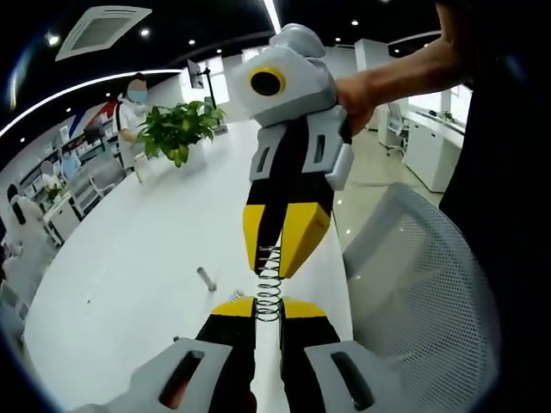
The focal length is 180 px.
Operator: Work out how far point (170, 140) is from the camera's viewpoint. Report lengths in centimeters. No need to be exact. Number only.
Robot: 57
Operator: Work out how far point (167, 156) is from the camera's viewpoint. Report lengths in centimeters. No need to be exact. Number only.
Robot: 59
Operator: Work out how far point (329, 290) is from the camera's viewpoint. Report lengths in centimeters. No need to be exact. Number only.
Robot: 27
